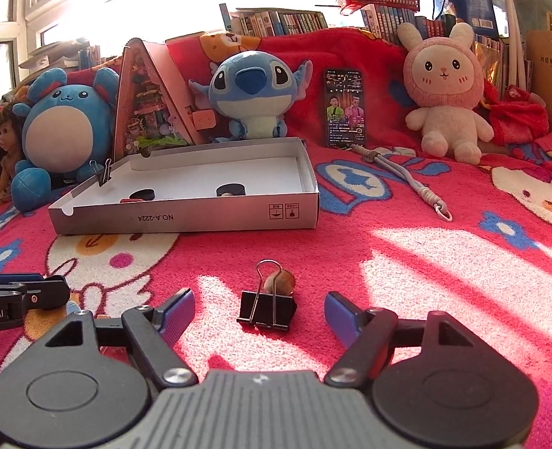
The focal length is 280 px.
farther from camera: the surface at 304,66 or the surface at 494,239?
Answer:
My answer is the surface at 304,66.
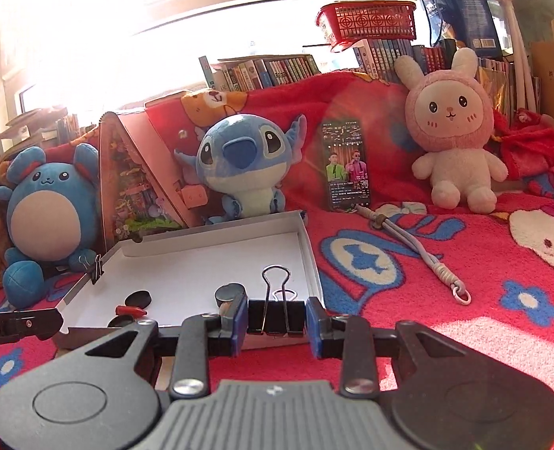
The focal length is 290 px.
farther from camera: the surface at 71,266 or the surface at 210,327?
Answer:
My answer is the surface at 71,266.
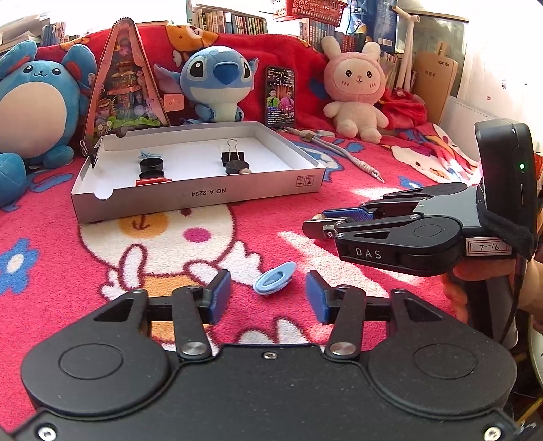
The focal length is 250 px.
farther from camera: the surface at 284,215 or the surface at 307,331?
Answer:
My answer is the surface at 284,215.
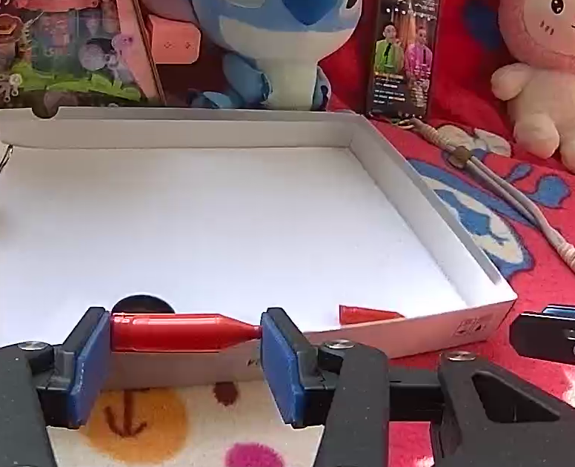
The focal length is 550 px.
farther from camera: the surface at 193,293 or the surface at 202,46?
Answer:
My answer is the surface at 202,46.
